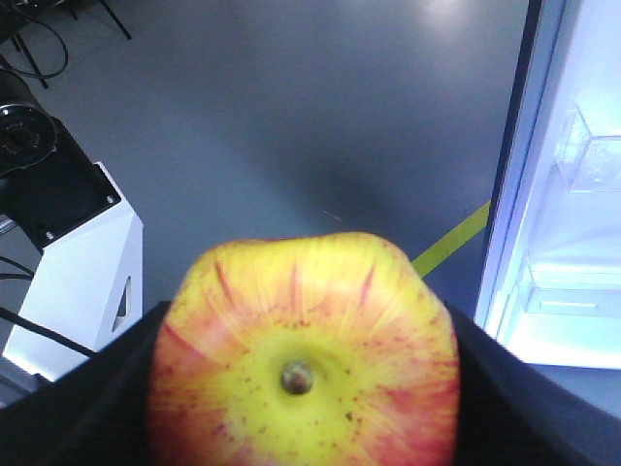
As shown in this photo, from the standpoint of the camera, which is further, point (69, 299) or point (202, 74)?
point (202, 74)

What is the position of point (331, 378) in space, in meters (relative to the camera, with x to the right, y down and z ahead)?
(0.004, 0.030, 0.088)

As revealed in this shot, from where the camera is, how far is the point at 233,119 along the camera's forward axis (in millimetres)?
1832

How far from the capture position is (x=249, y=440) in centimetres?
8.3

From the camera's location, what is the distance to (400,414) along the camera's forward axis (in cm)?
8.5

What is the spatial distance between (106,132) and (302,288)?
2.014 meters

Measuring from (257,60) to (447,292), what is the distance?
135.2cm

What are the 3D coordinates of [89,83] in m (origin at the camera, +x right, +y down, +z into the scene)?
(-0.997, -0.592, 2.181)

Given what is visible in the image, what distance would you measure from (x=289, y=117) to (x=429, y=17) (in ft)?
2.743

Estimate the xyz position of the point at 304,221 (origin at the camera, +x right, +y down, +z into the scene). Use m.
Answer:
(-0.022, 0.019, 1.451)

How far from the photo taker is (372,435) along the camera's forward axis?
8.4 centimetres

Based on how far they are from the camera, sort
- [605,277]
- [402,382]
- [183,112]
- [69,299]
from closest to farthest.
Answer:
[402,382], [69,299], [605,277], [183,112]

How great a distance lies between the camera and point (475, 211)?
4.525 ft

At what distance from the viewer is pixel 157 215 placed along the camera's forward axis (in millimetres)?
1556

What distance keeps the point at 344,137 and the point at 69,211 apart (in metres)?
1.245

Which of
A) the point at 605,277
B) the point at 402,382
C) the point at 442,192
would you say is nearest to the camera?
the point at 402,382

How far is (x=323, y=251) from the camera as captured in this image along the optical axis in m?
0.092

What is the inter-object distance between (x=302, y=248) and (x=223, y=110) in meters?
1.869

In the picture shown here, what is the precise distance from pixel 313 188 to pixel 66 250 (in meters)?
1.063

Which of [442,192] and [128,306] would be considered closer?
[128,306]

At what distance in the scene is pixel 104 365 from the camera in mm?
86

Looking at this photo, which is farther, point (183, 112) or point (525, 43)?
point (183, 112)

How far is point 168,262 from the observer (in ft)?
4.652
